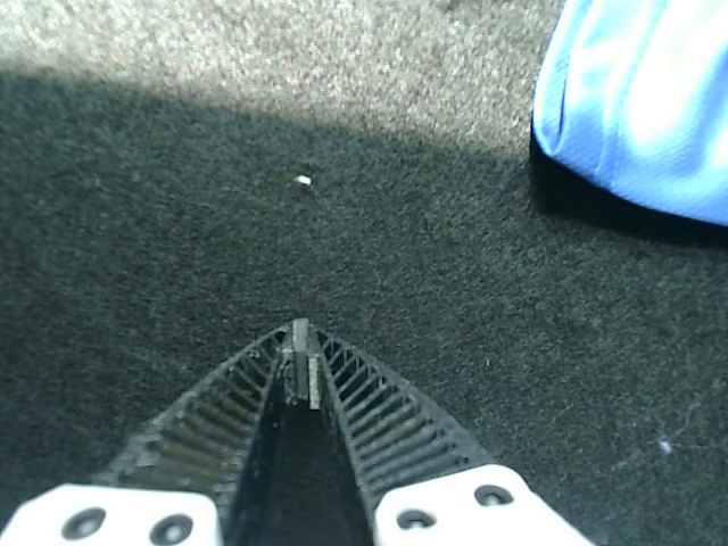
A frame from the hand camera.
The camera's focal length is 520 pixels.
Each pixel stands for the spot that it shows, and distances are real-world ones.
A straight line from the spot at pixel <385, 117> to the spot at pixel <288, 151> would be 2.8 centimetres long.
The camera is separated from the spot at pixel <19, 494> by 14.0 centimetres.
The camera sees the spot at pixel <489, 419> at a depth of 14.4 centimetres.
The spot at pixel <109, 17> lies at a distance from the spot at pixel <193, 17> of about 2.3 centimetres.
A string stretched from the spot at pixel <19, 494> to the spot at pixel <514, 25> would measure 18.6 centimetres.
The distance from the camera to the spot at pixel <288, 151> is 14.3 centimetres.
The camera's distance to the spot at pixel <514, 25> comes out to 14.3 centimetres.
